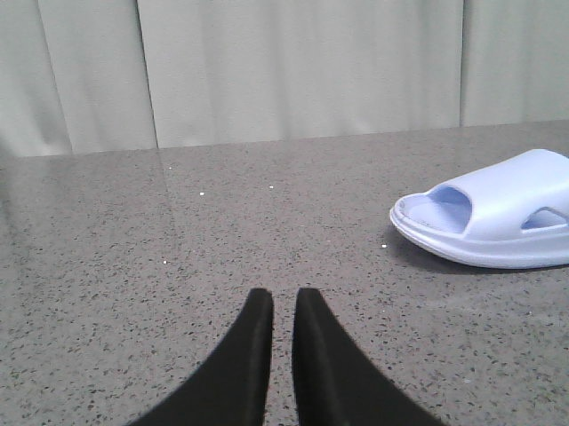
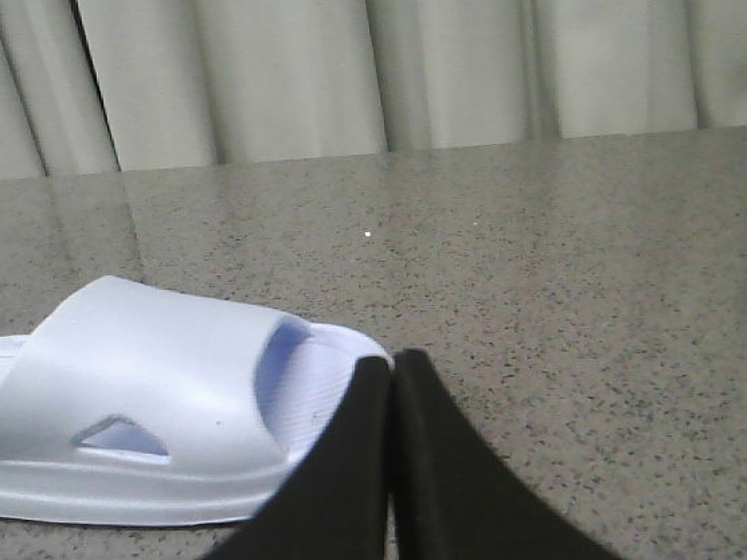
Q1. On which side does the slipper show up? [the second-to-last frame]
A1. right

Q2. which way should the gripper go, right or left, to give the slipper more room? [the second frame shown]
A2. right

